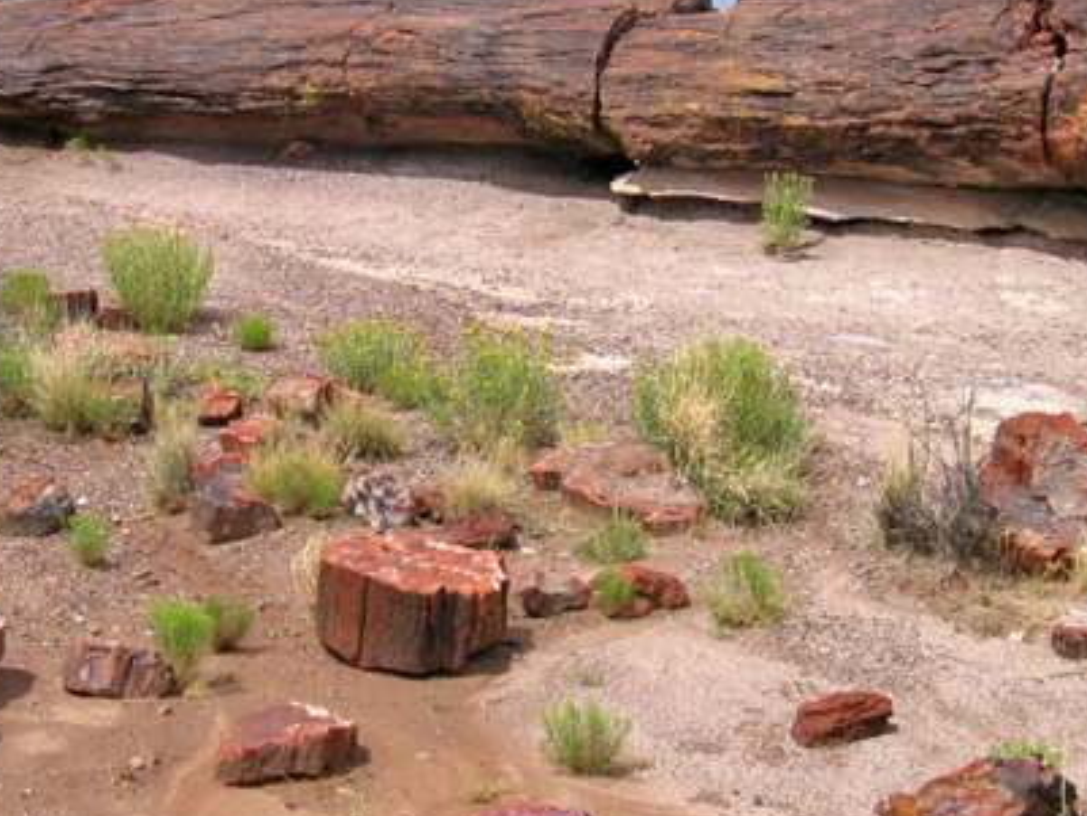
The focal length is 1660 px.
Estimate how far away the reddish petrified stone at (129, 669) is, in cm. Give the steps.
Opposite edges: (62, 672), (181, 683)
Actual span: about 38.8 cm
Span in the image = sqrt((181 - 62)^2 + (683 - 672)^2) = 120 px
Distance = focal length * actual span / span in the image = 1660 * 38.8 / 120 = 536.7 cm
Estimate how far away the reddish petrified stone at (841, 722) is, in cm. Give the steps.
Opposite edges: (789, 731), (893, 705)
Actual span: about 34.1 cm
Span in the image = sqrt((893 - 789)^2 + (731 - 705)^2) = 107 px
Distance = focal length * actual span / span in the image = 1660 * 34.1 / 107 = 529.0 cm
